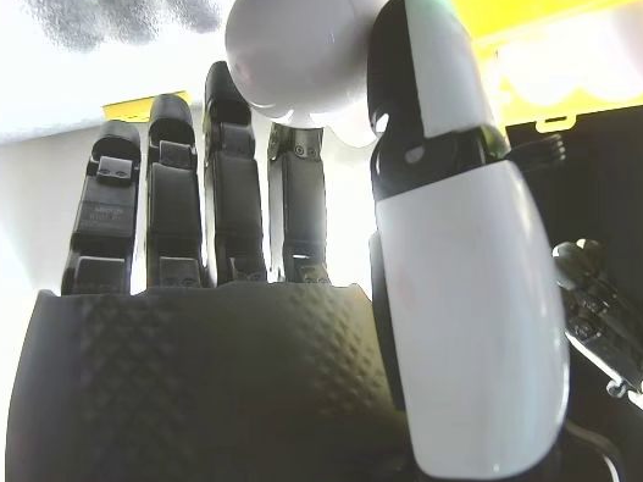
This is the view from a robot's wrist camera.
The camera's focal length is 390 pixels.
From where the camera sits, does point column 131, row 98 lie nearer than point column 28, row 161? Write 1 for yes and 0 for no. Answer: 1
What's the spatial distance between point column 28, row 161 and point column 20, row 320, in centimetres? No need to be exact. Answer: 13
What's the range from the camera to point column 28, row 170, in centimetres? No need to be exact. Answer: 31
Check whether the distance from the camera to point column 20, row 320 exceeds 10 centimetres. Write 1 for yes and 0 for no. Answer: 1
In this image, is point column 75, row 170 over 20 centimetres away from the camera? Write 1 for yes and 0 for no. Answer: 1
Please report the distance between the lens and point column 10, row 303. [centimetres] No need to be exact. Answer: 31
